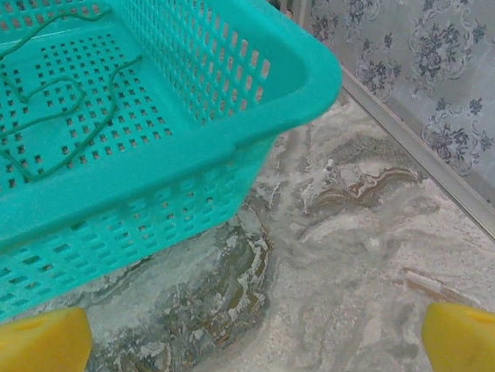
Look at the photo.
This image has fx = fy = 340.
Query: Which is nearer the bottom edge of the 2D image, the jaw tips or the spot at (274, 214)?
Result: the jaw tips
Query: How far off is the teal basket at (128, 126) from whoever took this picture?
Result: ~258 mm
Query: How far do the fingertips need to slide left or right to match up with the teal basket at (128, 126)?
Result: left 96 mm
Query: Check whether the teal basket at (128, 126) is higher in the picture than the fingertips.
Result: yes
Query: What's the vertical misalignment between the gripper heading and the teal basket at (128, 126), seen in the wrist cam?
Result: up 9 mm
